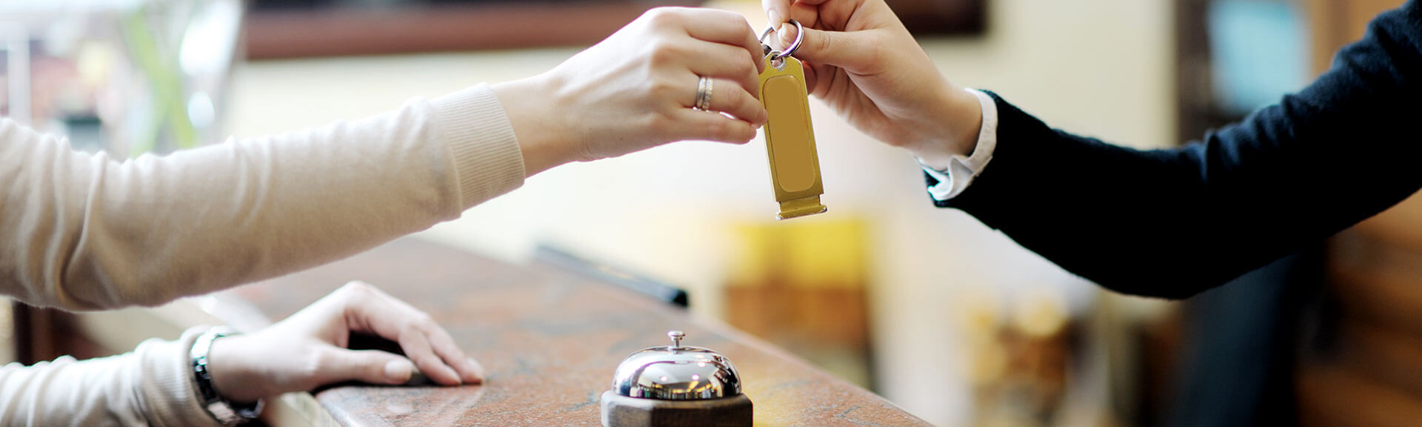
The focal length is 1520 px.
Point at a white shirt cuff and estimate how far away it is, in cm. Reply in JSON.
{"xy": [972, 161], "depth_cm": 88.8}
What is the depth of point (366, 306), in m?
0.870
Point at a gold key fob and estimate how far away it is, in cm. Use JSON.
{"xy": [789, 138], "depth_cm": 78.2}
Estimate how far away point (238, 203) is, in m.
0.716
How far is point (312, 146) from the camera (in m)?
0.731
